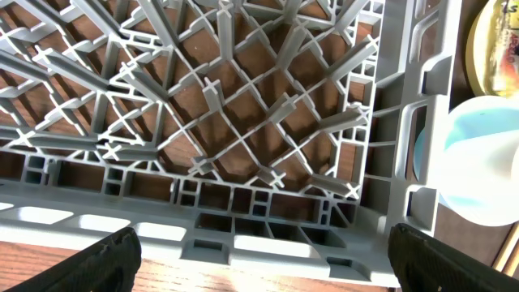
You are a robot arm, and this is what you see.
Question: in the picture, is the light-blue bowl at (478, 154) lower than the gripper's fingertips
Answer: No.

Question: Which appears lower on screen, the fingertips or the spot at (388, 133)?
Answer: The fingertips.

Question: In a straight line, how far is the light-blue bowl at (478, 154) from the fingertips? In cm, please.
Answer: 22.8 cm.

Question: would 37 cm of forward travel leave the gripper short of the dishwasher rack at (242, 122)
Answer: No.

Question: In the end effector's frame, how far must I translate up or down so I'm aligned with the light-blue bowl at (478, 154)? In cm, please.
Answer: Down 3.3 cm.

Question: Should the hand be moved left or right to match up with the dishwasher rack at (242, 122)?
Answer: Left.

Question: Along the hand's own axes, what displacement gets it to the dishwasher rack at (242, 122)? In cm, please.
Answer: Left 1.8 cm; down 2.2 cm; forward 17.6 cm.

